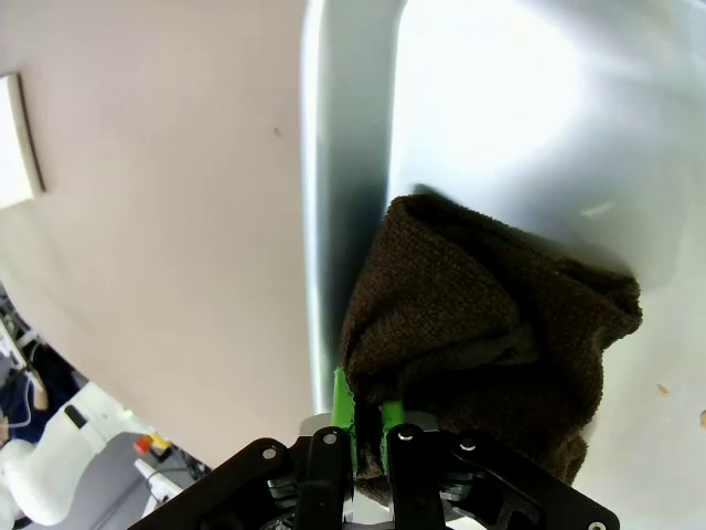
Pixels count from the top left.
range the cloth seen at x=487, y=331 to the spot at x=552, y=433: 1.7 inches.
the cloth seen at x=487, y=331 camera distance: 4.2 inches.
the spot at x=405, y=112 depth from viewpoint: 4.5 inches.
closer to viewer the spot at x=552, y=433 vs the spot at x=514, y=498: The spot at x=514, y=498.
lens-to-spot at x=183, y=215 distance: 7.5 inches.
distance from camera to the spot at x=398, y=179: 5.0 inches.
